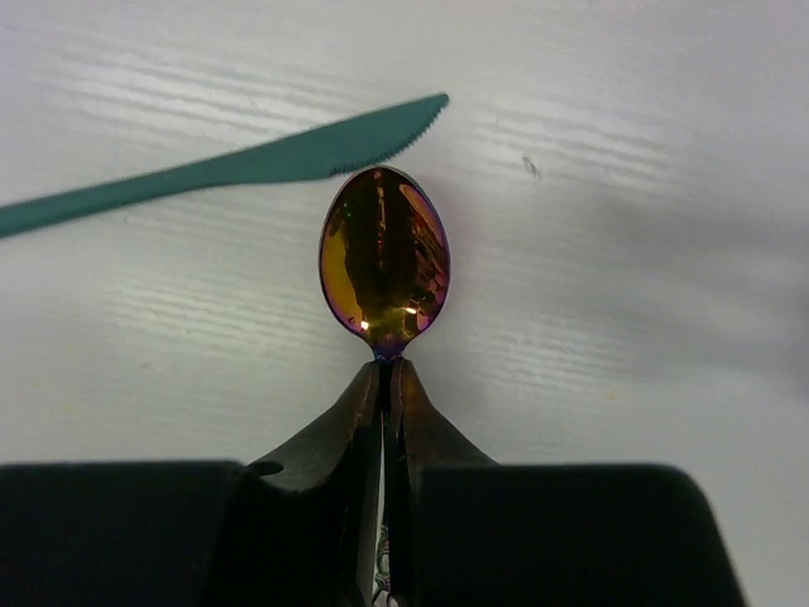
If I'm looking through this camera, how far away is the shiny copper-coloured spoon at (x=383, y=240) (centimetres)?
12.3 cm
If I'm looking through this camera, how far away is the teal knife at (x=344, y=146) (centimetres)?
13.5 cm
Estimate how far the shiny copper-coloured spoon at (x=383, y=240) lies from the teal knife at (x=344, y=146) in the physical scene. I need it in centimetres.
3.2 cm
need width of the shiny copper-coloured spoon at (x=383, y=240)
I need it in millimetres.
38 mm
